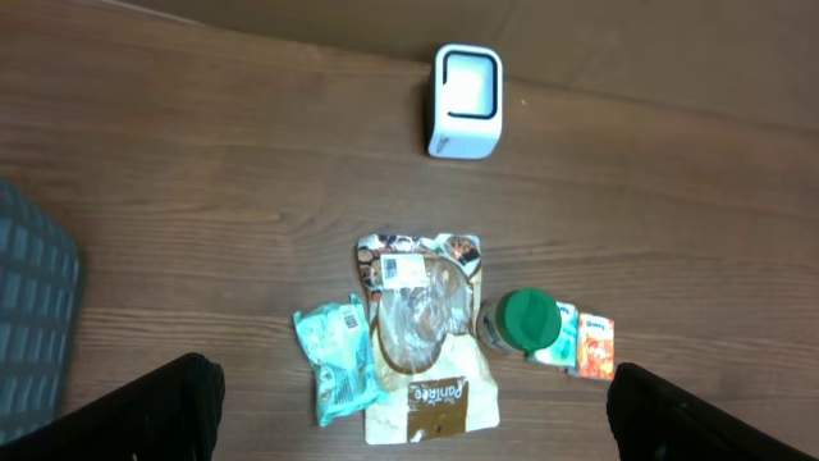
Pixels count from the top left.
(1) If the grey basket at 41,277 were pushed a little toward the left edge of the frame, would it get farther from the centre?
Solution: Yes.
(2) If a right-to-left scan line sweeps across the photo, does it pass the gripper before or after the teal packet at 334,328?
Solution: Before.
